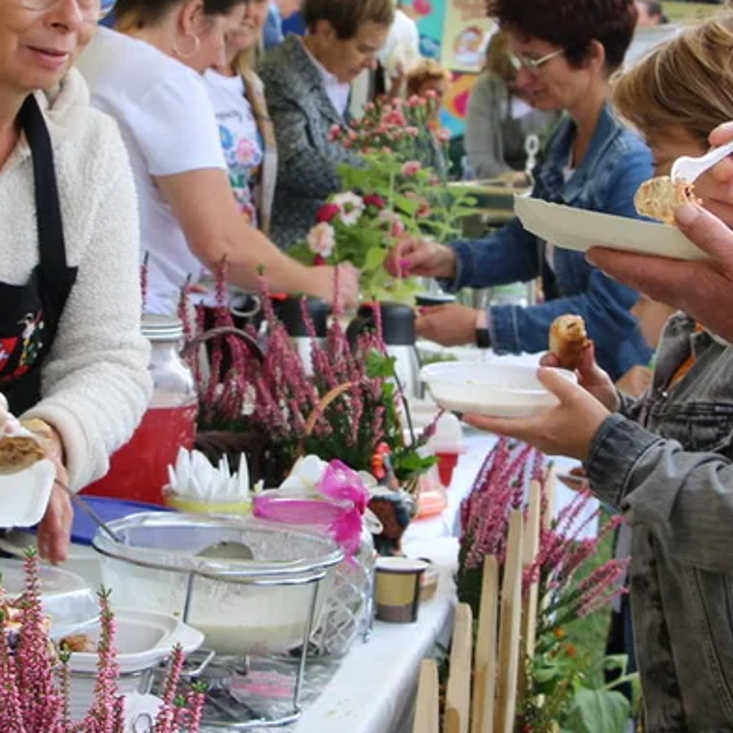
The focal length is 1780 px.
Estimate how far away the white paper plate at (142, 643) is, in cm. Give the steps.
Endpoints: (70, 673), (198, 630)
Physical size ≈ 14.8 cm
Apparent size = √((198 − 70)² + (673 − 630)²) = 135 px
Depth = focal length × physical size / apparent size = 1780 × 14.8 / 135 = 195.1 cm
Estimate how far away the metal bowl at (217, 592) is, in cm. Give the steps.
Endpoints: (91, 541), (322, 585)
Physical size ≈ 28.6 cm
Apparent size = √((322 − 91)² + (585 − 541)²) = 235 px
Depth = focal length × physical size / apparent size = 1780 × 28.6 / 235 = 216.6 cm
